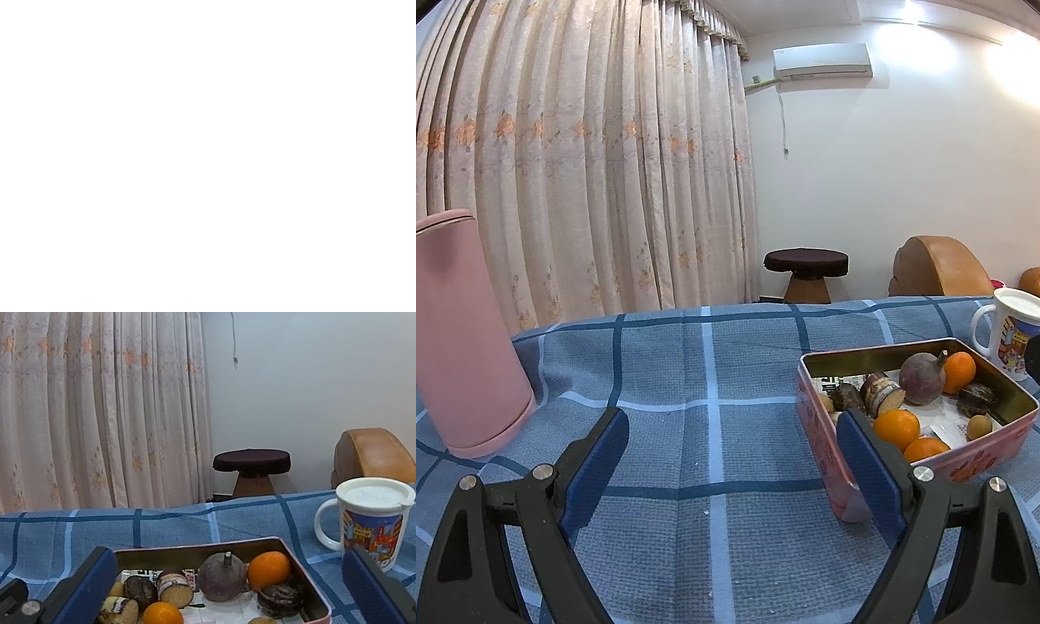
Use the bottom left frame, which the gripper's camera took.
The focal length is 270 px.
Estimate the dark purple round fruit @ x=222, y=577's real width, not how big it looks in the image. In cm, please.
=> 5.0
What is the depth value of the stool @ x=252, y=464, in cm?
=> 203.1
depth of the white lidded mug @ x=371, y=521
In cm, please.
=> 25.6
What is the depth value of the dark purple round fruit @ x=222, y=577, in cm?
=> 25.0
